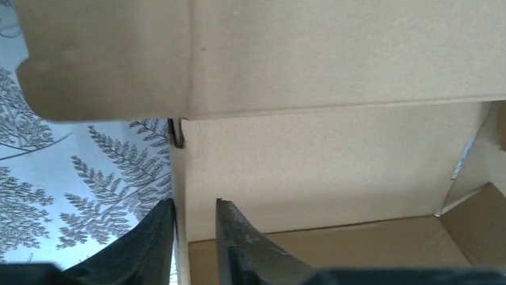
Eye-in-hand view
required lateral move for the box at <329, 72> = right
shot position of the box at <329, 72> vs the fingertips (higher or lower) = higher
